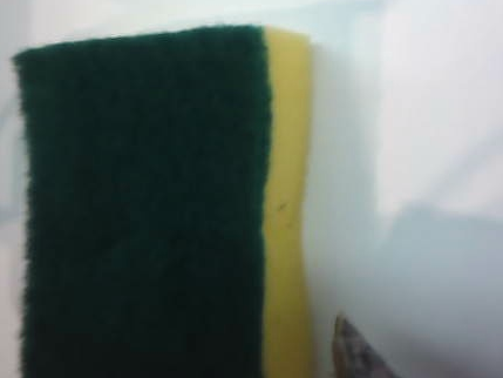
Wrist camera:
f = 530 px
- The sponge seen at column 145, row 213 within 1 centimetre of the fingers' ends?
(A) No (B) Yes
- A
